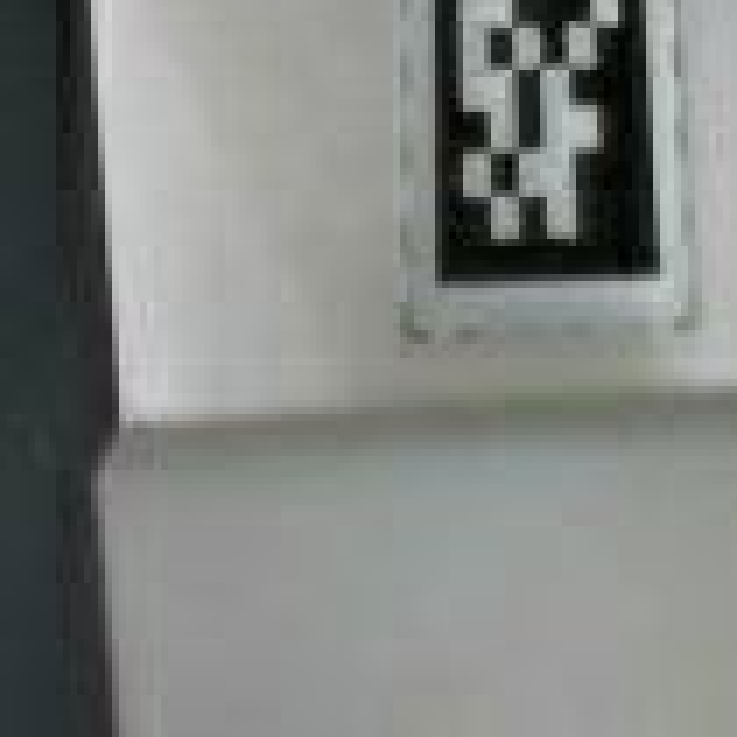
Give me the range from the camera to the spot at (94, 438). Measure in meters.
0.127 meters, roughly.
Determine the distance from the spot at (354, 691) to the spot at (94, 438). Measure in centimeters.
About 5.8 centimeters apart.
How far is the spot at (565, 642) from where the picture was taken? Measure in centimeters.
The spot at (565, 642) sits about 7.6 centimeters away.
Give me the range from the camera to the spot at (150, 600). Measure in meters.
Somewhere near 0.079 meters.
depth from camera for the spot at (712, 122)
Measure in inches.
Estimated at 4.3 inches.
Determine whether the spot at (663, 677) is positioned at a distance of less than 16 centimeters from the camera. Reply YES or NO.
YES
